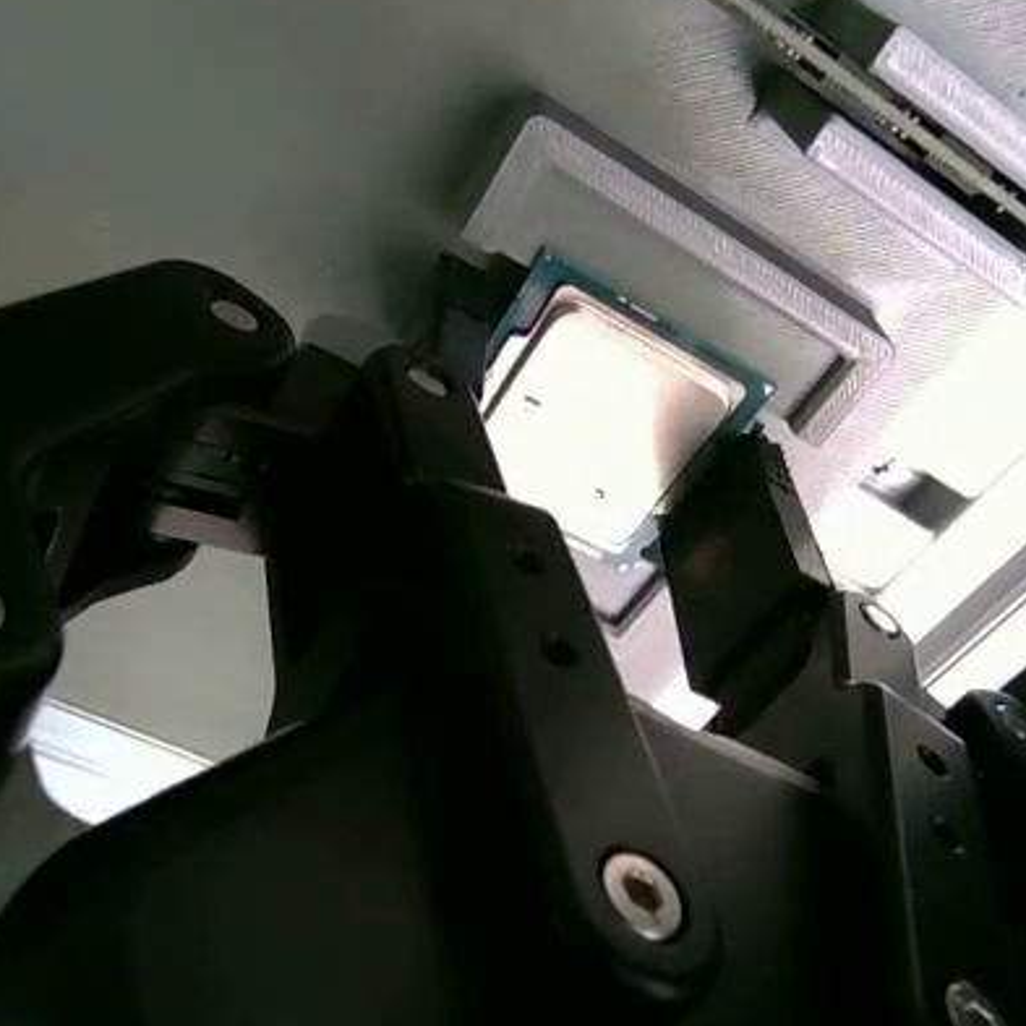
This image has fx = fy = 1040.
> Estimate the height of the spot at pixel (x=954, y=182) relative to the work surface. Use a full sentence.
The spot at pixel (x=954, y=182) is 2.2 centimeters above the work surface.
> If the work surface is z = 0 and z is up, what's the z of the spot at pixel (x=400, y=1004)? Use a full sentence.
The spot at pixel (x=400, y=1004) is 10.6 centimeters above the work surface.
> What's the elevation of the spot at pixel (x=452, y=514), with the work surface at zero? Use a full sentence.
Relative to the work surface, the height of the spot at pixel (x=452, y=514) is 6.3 centimeters.
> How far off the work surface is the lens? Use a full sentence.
The lens's height over the work surface is 14.0 centimeters.
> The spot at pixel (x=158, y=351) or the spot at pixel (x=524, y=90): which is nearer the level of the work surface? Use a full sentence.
The one that's lower is the spot at pixel (x=524, y=90).
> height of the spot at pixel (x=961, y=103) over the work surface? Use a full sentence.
Relative to the work surface, the height of the spot at pixel (x=961, y=103) is 2.4 centimeters.
